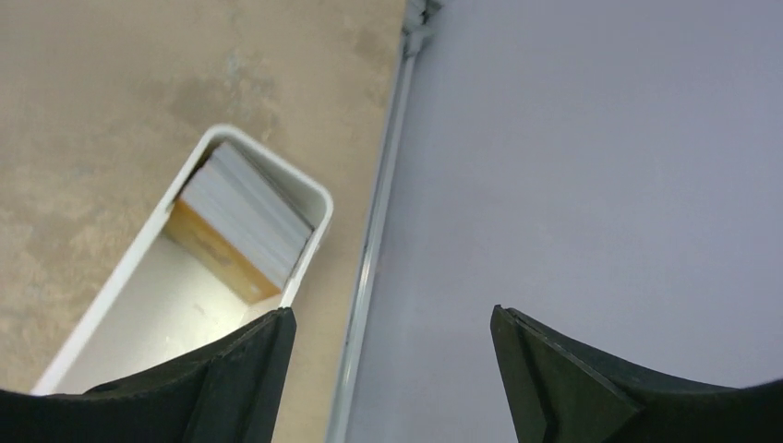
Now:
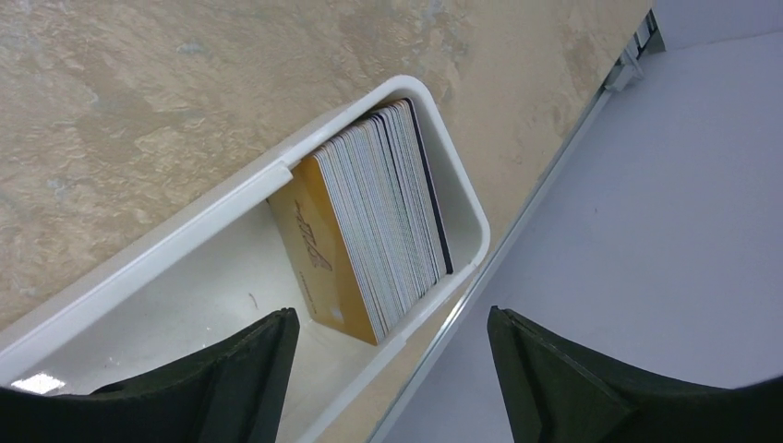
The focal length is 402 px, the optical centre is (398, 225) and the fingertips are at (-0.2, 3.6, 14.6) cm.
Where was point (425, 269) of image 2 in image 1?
[295, 236]
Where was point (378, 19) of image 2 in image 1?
[196, 94]
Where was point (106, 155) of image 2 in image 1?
[54, 259]
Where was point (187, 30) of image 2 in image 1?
[69, 162]
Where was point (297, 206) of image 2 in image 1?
[193, 233]
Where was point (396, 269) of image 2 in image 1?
[273, 243]
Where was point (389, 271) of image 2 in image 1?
[268, 246]
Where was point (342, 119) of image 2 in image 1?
[186, 169]
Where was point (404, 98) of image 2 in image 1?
[223, 139]
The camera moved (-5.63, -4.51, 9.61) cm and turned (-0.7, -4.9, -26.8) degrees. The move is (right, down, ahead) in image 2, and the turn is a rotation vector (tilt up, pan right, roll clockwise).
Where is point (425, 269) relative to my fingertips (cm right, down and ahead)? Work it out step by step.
Match in image 1: (295, 236)
Lens distortion: small
Corrected for the turn = (295, 236) rotated by (0.7, 4.9, 26.8) degrees = (337, 192)
Disparity in x = 337 - 425 = -88 px
Pixels from centre = 337 - 398 = -61 px
Depth = (focal length * move right - pixels from centre * move ahead) / disparity = (402 * (-5.63) - (-61) * 9.61) / (-88) = (-2263.26 - (-586.21)) / (-88) = -1677.05 / (-88) = 19.1 cm
Right of the camera = (x - centre x) * depth / focal length = (425 - 398) * 19.1 / 402 = 1.3 cm
Down from the camera = (y - centre y) * depth / focal length = (269 - 225) * 19.1 / 402 = 2.1 cm
From the fingertips = (right, down, depth) - fingertips = (1.3, 2.1, 19.1) - (-0.2, 3.6, 14.6) = (1.5, -1.5, 4.5) cm
Between the fingers? no
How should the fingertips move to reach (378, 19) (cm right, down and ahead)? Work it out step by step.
Match in image 1: (196, 94)
Lens distortion: small
Corrected for the turn = (196, 94) rotated by (0.7, 4.9, 26.8) degrees = (314, 25)
Disparity in x = 314 - 378 = -64 px
Pixels from centre = 314 - 398 = -84 px
Depth = (focal length * move right - pixels from centre * move ahead) / disparity = (402 * (-5.63) - (-84) * 9.61) / (-64) = (-2263.26 - (-807.24)) / (-64) = -1456.02 / (-64) = 22.8 cm
Right of the camera = (x - centre x) * depth / focal length = (378 - 398) * 22.8 / 402 = -1.1 cm
Down from the camera = (y - centre y) * depth / focal length = (19 - 225) * 22.8 / 402 = -11.7 cm
From the fingertips = (right, down, depth) - fingertips = (-1.1, -11.7, 22.8) - (-0.2, 3.6, 14.6) = (-0.9, -15.3, 8.2) cm
Between the fingers? no
